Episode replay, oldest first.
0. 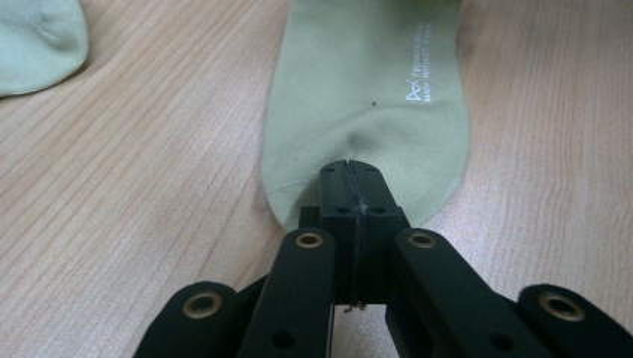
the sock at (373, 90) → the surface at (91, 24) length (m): 0.13
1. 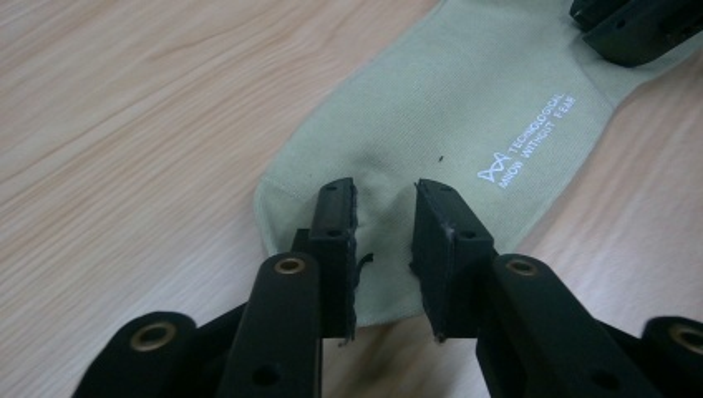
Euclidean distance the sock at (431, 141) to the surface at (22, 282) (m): 0.13
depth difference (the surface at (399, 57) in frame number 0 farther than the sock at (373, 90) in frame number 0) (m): 0.02
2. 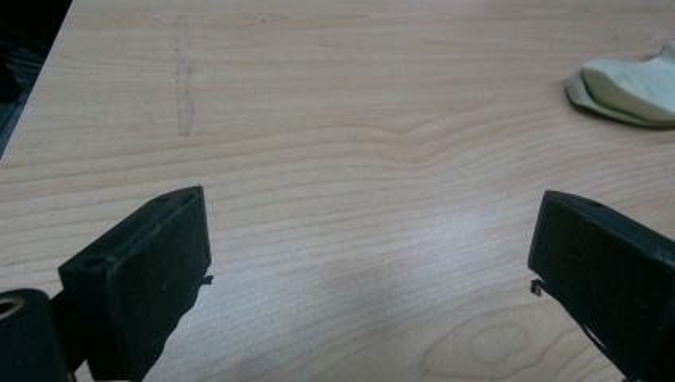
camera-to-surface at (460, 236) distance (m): 0.16
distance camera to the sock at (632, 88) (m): 0.23
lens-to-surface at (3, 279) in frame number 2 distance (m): 0.13
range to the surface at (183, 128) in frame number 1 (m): 0.13
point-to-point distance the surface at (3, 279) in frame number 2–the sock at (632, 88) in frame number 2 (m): 0.36
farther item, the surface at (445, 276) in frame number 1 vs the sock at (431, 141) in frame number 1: sock at (431, 141) in frame number 1
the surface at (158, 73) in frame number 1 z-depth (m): 0.14
